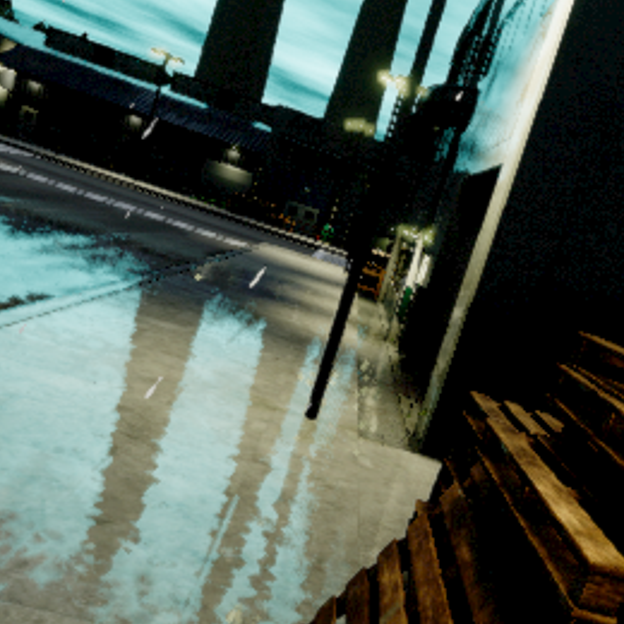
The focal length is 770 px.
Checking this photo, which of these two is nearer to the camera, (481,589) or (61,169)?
(481,589)

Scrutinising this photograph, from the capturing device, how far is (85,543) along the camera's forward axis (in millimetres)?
5948

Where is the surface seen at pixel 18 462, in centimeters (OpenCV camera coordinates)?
(-249, 135, 710)

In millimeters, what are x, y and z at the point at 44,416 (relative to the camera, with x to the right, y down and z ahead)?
(-2663, 1119, 8370)

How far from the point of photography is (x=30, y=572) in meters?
5.38

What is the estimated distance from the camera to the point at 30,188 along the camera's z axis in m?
34.9

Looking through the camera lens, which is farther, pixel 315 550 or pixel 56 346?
pixel 56 346

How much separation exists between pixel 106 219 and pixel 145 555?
1087 inches

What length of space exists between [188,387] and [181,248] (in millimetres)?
20073

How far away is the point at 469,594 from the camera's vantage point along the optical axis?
3.70 metres

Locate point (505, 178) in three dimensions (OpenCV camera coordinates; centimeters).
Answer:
(273, -183, 1066)

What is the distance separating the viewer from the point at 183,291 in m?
19.0

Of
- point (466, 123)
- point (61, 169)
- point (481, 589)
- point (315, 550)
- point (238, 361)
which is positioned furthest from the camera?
point (61, 169)

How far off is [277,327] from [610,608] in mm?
15535

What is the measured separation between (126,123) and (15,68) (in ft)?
32.9

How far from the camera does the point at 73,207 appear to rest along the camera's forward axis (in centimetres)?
3277

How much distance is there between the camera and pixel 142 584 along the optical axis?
18.2ft

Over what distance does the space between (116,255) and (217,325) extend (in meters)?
8.30

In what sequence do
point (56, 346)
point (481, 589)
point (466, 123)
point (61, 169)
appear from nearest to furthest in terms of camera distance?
point (481, 589) → point (56, 346) → point (466, 123) → point (61, 169)

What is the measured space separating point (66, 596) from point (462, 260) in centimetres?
1201

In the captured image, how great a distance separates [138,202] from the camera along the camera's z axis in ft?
154

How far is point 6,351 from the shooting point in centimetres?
1024

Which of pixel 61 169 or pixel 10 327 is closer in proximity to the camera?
pixel 10 327
